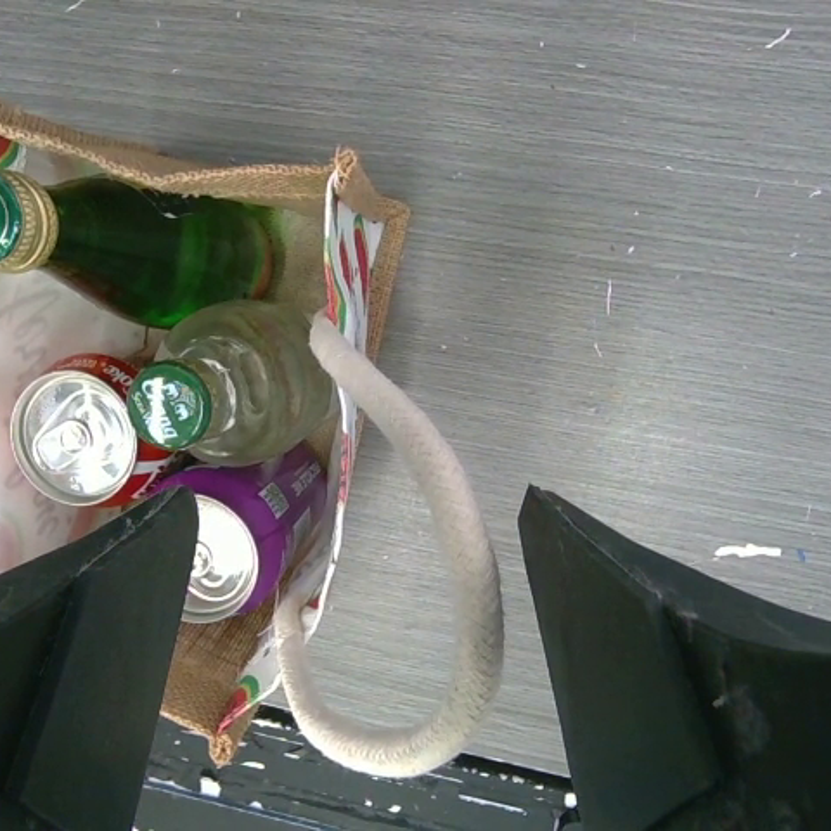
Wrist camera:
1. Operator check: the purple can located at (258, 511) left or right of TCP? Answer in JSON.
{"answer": "left"}
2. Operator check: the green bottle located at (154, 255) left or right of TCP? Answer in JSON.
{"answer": "left"}
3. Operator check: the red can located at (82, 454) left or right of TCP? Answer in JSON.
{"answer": "left"}
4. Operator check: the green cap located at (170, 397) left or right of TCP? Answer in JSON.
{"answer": "left"}
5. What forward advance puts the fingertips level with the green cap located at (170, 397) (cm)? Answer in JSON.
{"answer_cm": 5.2}
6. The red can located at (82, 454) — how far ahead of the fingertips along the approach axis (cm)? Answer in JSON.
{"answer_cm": 7.9}
